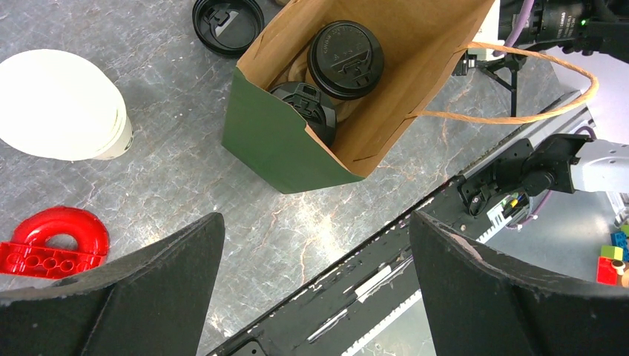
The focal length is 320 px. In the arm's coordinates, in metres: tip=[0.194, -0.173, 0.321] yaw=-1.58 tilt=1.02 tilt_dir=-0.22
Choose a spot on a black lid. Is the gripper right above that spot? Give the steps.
Black lid: at (346, 55)
Where the gripper would land: (245, 214)
Offset right in the picture ≈ 0.093 m
Offset up in the picture ≈ 0.177 m
Picture right, in the arm's axes = (cos(yaw), sin(yaw)) = (cos(-1.58), sin(-1.58)) = (-0.009, -1.000)
Picture up, in the arm's axes = (-sin(yaw), cos(yaw)) = (1.000, -0.009)
Move = offset right × picture right + offset up × picture up = 0.093 × (-0.009, -1.000) + 0.177 × (1.000, -0.009) = (0.176, -0.095) m
New position = tip + move = (0.194, -0.173) + (0.176, -0.095) = (0.370, -0.268) m
Length of the move = √(0.176² + (-0.095)²) = 0.200 m
Lined up (within 0.02 m)? 0.200 ≥ 0.02, so no
